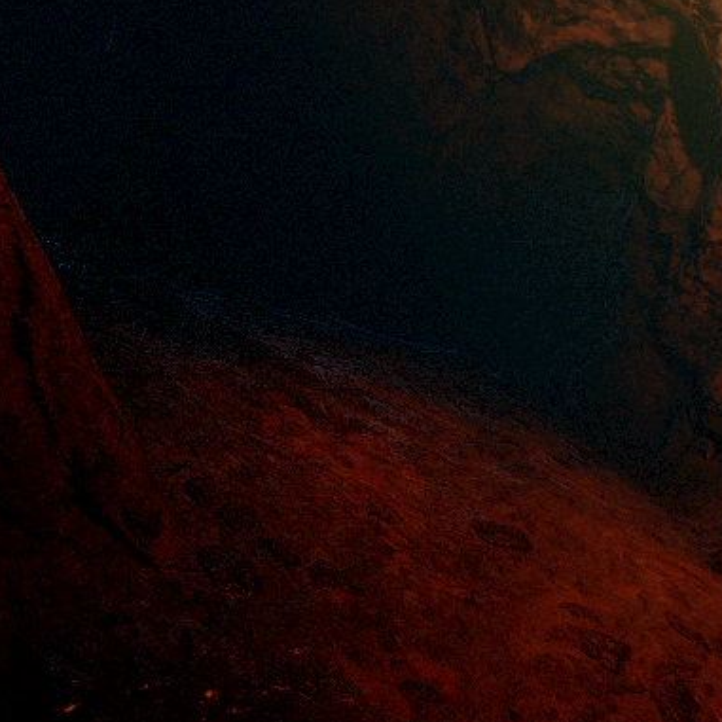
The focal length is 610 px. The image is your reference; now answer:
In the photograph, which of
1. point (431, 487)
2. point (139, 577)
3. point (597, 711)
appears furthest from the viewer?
point (431, 487)

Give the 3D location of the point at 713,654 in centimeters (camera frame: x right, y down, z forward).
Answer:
(127, 107, 248)

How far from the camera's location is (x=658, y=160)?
6571mm

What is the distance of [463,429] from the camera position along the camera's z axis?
4.56m

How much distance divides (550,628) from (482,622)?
292 millimetres

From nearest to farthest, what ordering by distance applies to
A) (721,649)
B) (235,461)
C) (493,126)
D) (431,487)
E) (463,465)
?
1. (235,461)
2. (721,649)
3. (431,487)
4. (463,465)
5. (493,126)

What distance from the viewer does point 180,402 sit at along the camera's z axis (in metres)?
2.65

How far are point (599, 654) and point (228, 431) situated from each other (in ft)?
5.16

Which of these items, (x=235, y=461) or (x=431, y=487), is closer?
(x=235, y=461)

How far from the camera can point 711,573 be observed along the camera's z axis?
3473 millimetres

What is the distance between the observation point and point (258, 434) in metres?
2.77

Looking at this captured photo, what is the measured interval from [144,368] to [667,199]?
18.9 ft

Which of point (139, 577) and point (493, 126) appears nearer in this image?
point (139, 577)

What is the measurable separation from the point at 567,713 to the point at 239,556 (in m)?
1.04

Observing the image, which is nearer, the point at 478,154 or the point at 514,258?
the point at 478,154

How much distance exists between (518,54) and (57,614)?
6.53 m

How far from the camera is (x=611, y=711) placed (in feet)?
6.53

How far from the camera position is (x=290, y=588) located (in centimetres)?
180

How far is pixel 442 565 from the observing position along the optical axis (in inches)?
95.1

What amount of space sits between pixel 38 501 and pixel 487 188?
22.7 ft

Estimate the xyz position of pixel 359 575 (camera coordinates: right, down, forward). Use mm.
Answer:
(-22, 705, 2072)

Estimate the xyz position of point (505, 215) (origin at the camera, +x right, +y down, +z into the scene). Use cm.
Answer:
(171, -181, 762)

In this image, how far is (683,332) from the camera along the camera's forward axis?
6.16 meters
